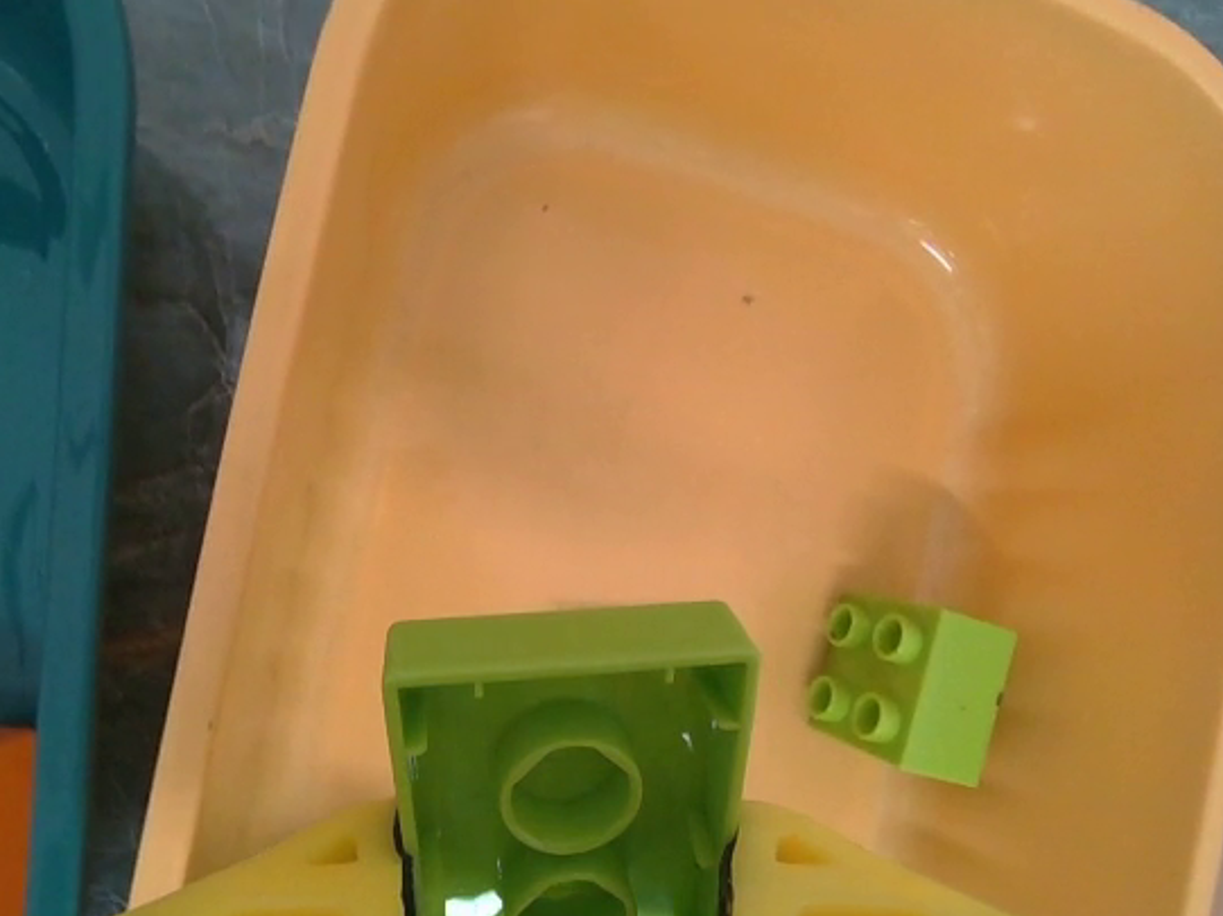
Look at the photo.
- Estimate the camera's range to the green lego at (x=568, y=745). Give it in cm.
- 7.4 centimetres.
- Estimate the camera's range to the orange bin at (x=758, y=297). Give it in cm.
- 18.7 centimetres.
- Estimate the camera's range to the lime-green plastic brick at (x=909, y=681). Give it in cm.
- 17.0 centimetres.
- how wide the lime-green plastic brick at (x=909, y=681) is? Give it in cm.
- 3.6 centimetres.
